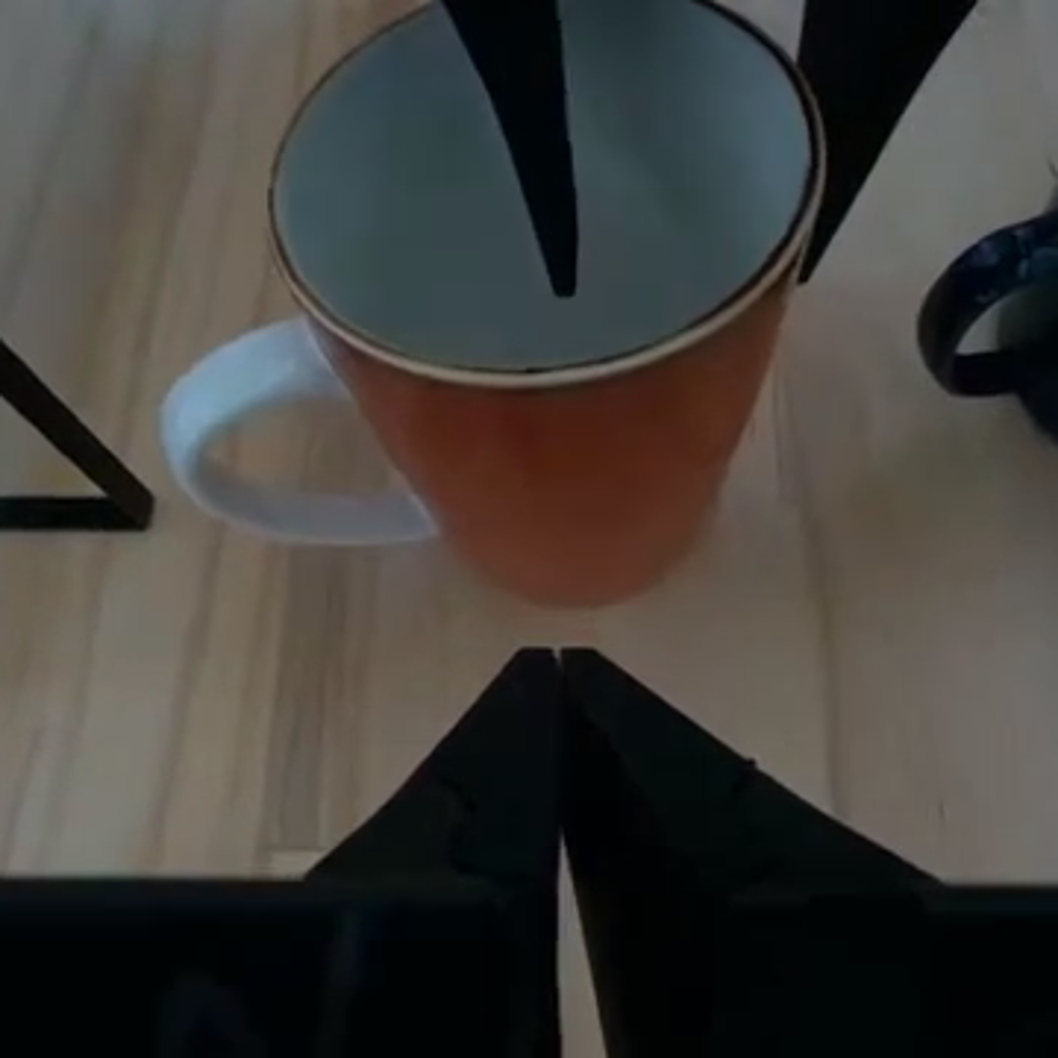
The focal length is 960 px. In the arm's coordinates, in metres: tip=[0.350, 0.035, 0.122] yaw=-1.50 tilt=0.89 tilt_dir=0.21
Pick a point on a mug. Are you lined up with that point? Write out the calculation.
Mug: pixel (553, 407)
Going straight down, the gripper lands at: (628, 898)
Gap right in the image ≈ -0.001 m
Gap up in the image ≈ 0.053 m
Image right, in the arm's axes = (cos(yaw), sin(yaw)) = (cos(-1.50), sin(-1.50)) = (0.071, -0.997)
Image up, in the arm's axes = (-sin(yaw), cos(yaw)) = (0.997, 0.071)
Move = gap right * image right + gap up * image up = -0.001 * (0.071, -0.997) + 0.053 * (0.997, 0.071) = (0.053, 0.005) m
New position = tip + move = (0.350, 0.035) + (0.053, 0.005) = (0.403, 0.040) m
Distance to move = sqrt(0.053^2 + 0.005^2) = 0.053 m
Lined up (within 0.02 m)? 0.053 >= 0.02, so no
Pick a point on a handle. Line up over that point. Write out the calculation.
Handle: pixel (265, 368)
Going straight down, the gripper lands at: (628, 898)
Gap right in the image ≈ -0.054 m
Gap up in the image ≈ 0.075 m
Image right, in the arm's axes = (cos(yaw), sin(yaw)) = (cos(-1.50), sin(-1.50)) = (0.071, -0.997)
Image up, in the arm's axes = (-sin(yaw), cos(yaw)) = (0.997, 0.071)
Move = gap right * image right + gap up * image up = -0.054 * (0.071, -0.997) + 0.075 * (0.997, 0.071) = (0.071, 0.059) m
New position = tip + move = (0.350, 0.035) + (0.071, 0.059) = (0.421, 0.094) m
Distance to move = sqrt(0.071^2 + 0.059^2) = 0.092 m
Lined up already (within 0.02 m)? 0.092 >= 0.02, so no
